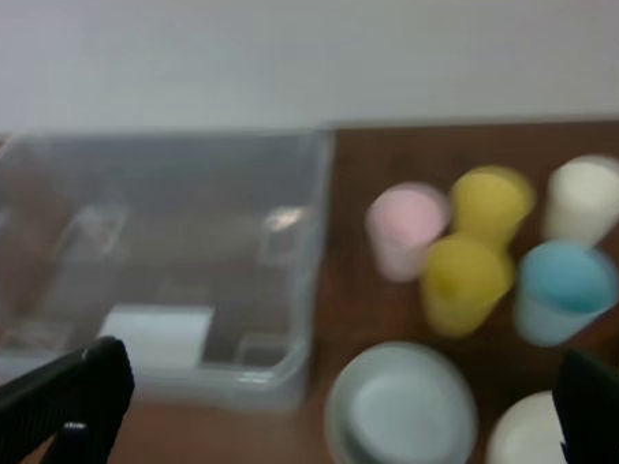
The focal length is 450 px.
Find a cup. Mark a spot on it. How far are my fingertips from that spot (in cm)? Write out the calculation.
Where the fingertips would meet: at (335, 379), depth ≈ 9.5 cm
Cup: at (569, 291), depth ≈ 41.3 cm
Forward = object depth − fingertip depth = 41.3 − 9.5 = 31.8 cm
Right of the fingertips ≈ 21.8 cm
Down from the fingertips ≈ 3.5 cm
Total distance = √(forward² + right² + down²) = √(31.8² + 21.8² + 3.5²) = 38.7 cm
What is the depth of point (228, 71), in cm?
64.4
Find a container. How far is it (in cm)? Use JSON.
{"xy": [138, 238], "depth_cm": 56.7}
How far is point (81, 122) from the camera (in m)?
0.759
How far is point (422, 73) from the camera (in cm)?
60.9
